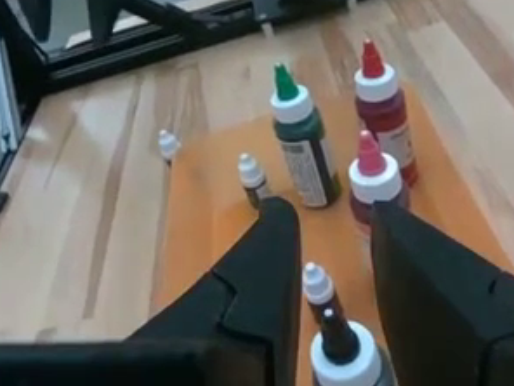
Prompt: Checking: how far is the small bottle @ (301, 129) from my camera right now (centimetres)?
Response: about 39.0 centimetres

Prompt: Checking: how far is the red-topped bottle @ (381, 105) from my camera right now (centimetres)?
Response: about 38.1 centimetres

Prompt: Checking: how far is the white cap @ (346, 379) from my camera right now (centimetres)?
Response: about 22.2 centimetres

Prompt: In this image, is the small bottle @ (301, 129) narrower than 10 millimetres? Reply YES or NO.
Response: NO

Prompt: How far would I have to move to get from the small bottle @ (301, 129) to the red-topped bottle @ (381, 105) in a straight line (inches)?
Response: about 2.2 inches

